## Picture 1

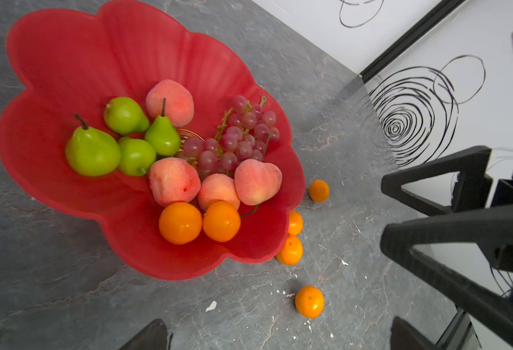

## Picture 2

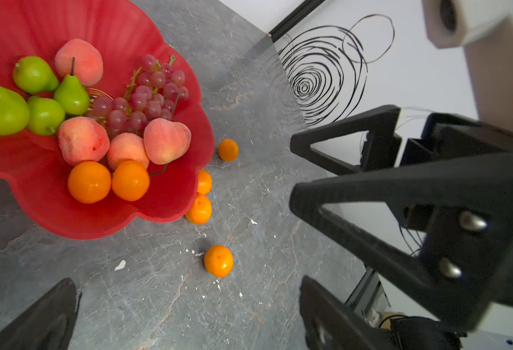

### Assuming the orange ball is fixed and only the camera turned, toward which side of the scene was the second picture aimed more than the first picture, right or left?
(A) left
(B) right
B

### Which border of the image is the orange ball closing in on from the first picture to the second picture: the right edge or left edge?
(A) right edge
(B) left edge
B

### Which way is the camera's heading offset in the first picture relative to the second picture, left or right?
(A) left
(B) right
A

